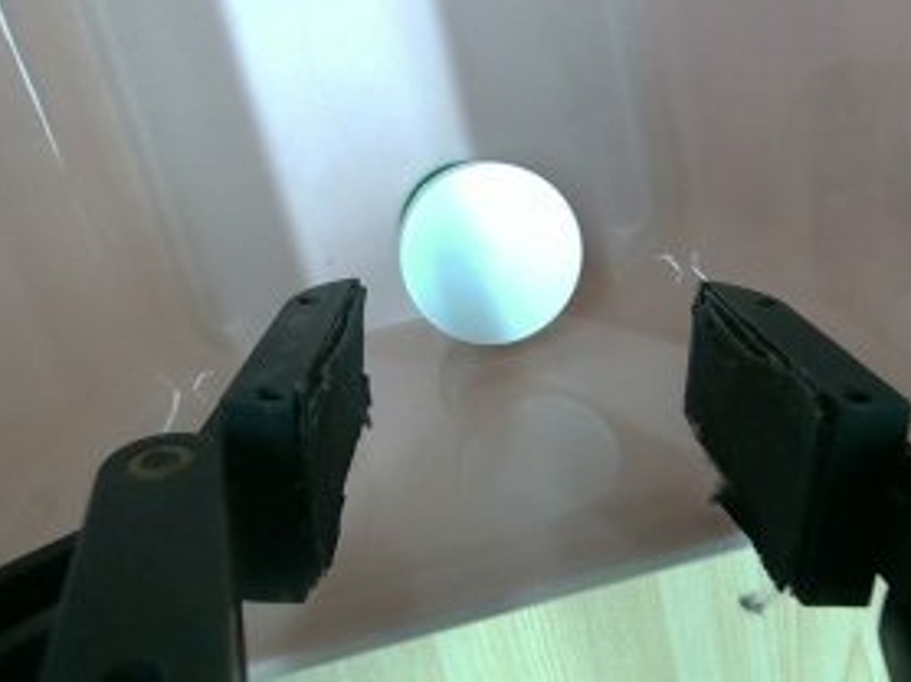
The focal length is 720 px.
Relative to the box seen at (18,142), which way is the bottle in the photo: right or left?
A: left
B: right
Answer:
B: right
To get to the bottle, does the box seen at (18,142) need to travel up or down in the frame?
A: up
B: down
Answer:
B: down
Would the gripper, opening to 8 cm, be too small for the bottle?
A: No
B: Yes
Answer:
A: No
